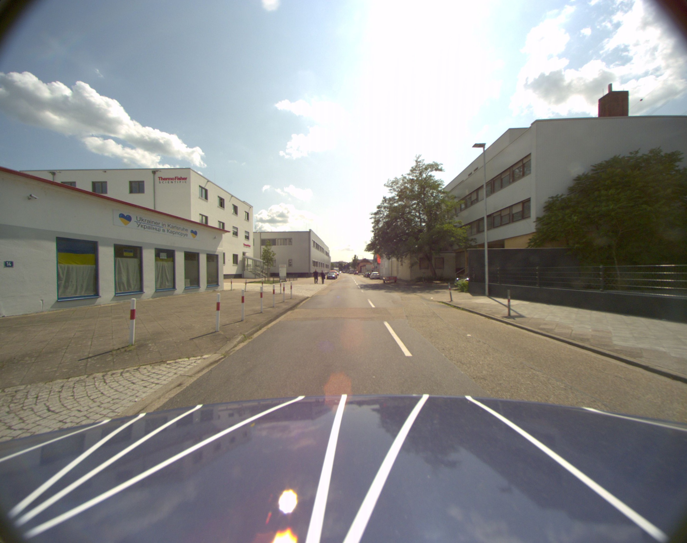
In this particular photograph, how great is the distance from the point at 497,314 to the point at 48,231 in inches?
637

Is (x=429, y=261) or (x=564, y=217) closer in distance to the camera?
(x=564, y=217)

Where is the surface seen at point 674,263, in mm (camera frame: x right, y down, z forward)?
(22461, -741, 16449)

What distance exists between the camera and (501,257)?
1544 cm

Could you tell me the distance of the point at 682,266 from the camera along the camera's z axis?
14.6m

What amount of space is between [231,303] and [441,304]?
10.3m

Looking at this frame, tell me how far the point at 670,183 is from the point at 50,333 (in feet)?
92.0

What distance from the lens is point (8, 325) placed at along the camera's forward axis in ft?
22.9

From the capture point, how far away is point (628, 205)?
14.0 metres

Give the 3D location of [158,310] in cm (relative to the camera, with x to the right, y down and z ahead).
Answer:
(-744, 146, 962)

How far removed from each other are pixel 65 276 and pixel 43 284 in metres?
0.73

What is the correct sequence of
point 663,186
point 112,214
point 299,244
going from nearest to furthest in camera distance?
point 112,214
point 663,186
point 299,244

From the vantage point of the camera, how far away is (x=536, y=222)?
1719 centimetres

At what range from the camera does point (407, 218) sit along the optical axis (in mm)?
29207

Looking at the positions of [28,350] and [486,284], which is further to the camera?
[486,284]

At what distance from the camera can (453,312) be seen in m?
9.94

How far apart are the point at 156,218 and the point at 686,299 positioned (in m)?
27.2

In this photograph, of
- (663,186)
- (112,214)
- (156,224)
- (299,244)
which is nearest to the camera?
(112,214)

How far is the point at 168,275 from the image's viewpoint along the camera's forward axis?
44.8 feet

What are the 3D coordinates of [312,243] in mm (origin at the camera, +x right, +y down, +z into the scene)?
(-7427, -6986, 54826)

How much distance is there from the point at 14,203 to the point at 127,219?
11.8 ft

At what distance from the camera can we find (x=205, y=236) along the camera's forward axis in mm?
16655

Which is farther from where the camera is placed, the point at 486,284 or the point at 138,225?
the point at 486,284
